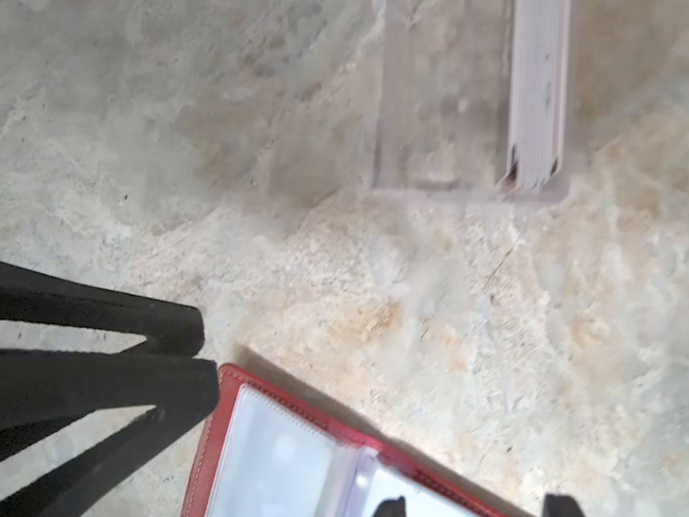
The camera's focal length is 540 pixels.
> Identify the one closer to the camera: the point at (683, 189) or the point at (455, 33).
The point at (683, 189)
> What distance separates the point at (512, 229) from the camera? No need to be exact.
Around 0.20 m
> Say how much deeper the point at (288, 428) sits than the point at (474, 135). No need to be exact.
Around 0.04 m
> From where this photo was taken, how far away is the point at (465, 87)? No need to be exact.
Around 0.21 m
> What depth would a depth sensor at the camera report for the point at (33, 25)? No need to be exact.
Around 0.35 m
